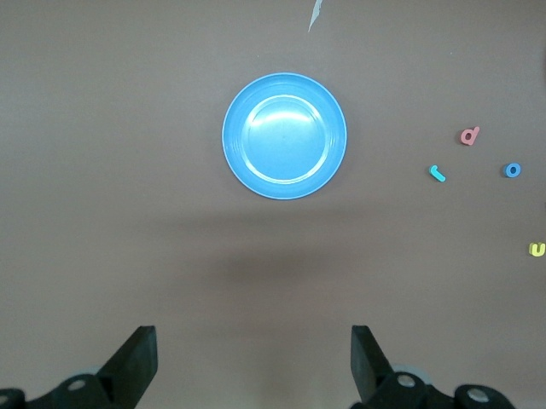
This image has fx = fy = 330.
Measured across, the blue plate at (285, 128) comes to 19.6 cm.
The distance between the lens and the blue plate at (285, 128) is 53.7 cm.
